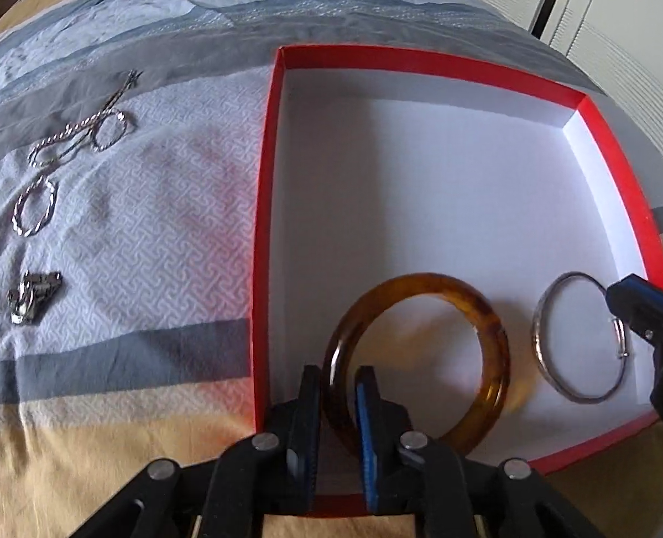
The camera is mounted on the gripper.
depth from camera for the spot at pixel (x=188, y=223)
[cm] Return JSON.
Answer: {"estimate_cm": 15}
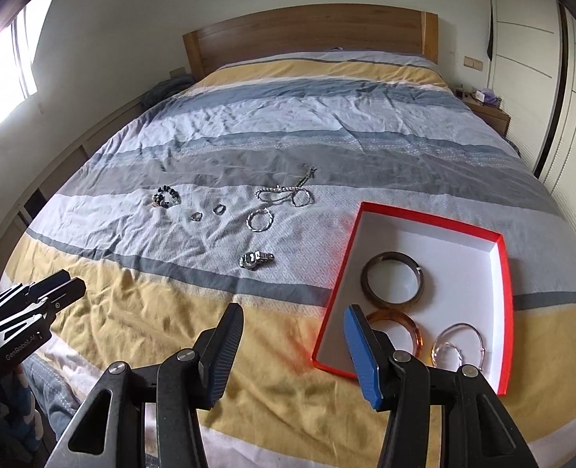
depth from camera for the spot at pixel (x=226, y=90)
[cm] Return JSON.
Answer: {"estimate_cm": 110}
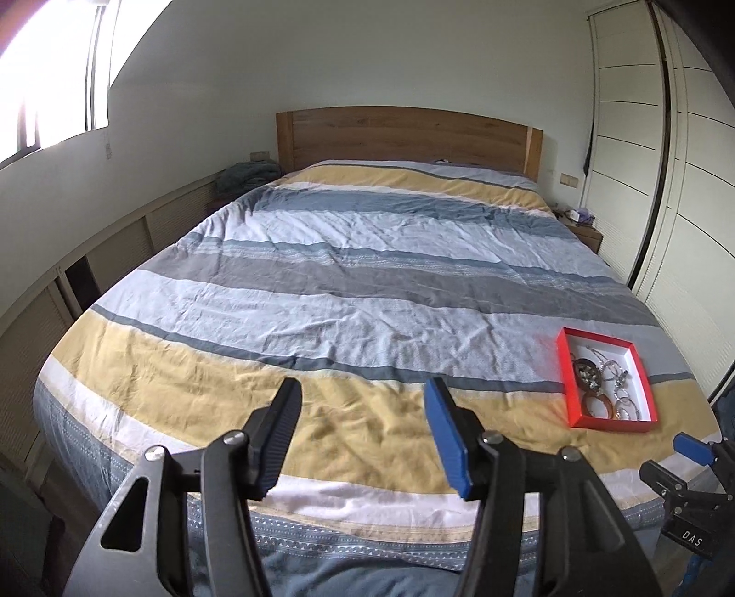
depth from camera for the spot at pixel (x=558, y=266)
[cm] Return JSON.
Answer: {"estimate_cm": 75}
